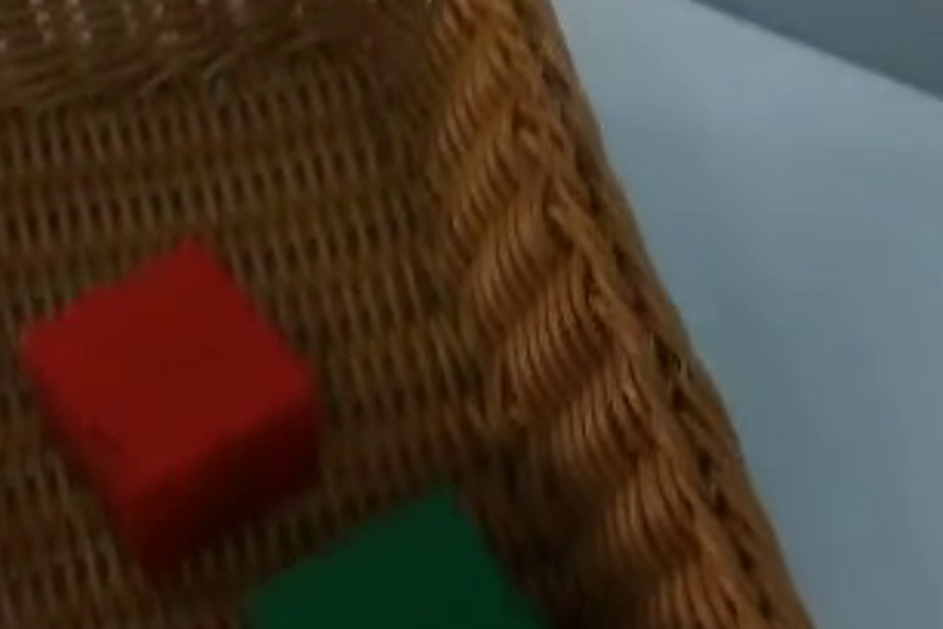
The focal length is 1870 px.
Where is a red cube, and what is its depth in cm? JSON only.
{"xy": [180, 402], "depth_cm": 40.2}
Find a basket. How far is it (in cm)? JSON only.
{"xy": [269, 38], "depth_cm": 50.0}
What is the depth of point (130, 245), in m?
0.481
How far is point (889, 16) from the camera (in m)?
0.525
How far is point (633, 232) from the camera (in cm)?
41.5
